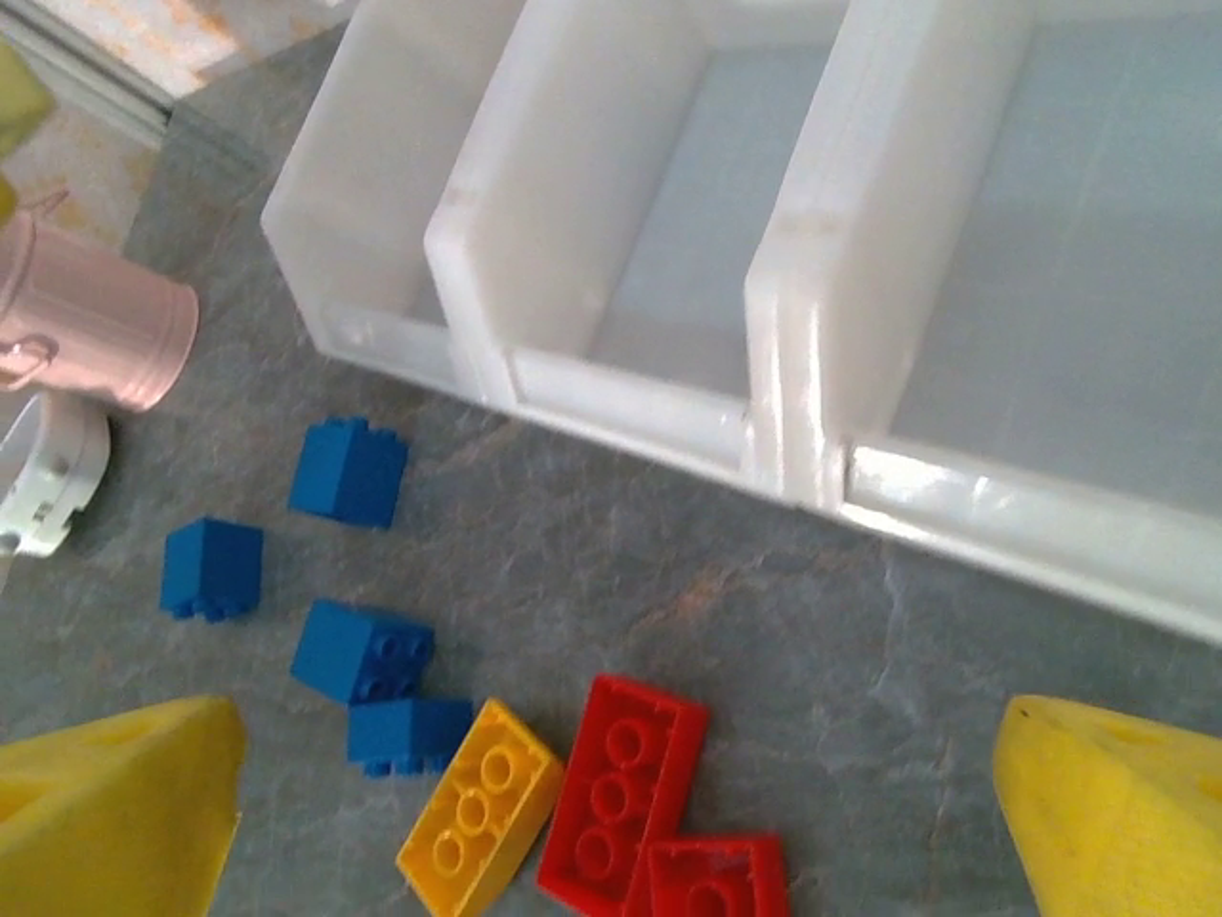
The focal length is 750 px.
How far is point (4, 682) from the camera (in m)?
0.481
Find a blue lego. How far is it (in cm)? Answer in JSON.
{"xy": [350, 467], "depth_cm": 31.3}
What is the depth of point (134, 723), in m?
0.083
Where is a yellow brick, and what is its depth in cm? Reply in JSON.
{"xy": [464, 851], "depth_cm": 23.7}
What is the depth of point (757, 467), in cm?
20.4
